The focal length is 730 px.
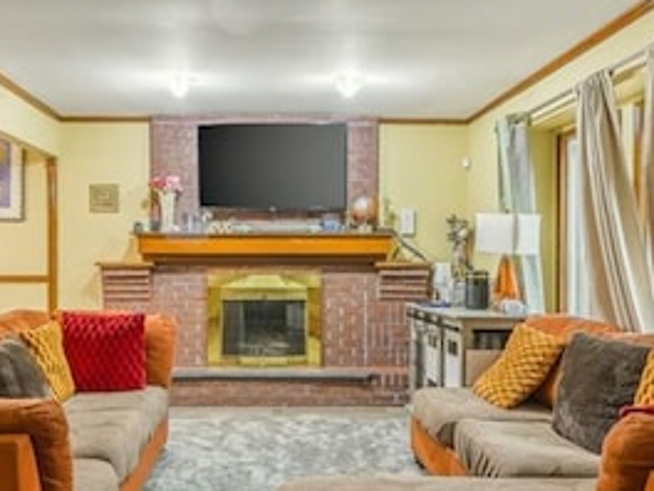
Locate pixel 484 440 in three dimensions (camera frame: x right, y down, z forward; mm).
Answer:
(623, 785, 2978)

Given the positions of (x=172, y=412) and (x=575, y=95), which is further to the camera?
(x=172, y=412)

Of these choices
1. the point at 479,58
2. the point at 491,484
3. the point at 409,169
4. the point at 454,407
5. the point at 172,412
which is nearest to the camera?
the point at 491,484

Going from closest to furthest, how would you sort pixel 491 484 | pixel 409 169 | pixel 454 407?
pixel 491 484, pixel 454 407, pixel 409 169

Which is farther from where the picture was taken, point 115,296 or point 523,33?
point 115,296

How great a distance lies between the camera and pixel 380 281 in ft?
20.7

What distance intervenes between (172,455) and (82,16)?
2.50 meters

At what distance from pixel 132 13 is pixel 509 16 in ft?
6.04

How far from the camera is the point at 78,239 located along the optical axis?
20.3 feet

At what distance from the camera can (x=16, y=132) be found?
16.7 feet

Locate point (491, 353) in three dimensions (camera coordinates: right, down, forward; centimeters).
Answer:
(96, 64, 440)

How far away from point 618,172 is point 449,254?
2.88 meters

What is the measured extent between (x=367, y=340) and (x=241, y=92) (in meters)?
2.39

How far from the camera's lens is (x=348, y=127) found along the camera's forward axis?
20.9ft

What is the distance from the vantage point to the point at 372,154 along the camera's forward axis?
21.1 feet

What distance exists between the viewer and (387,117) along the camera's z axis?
6.39 m

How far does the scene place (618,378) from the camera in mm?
2960

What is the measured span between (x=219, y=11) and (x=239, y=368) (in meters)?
3.47

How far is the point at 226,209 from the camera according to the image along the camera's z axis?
6.21 m

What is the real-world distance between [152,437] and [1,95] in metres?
2.69

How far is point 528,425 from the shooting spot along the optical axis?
3.25 m

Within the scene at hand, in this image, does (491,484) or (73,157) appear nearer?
(491,484)

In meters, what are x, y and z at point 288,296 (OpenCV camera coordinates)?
(-0.35, 0.44, 6.31)
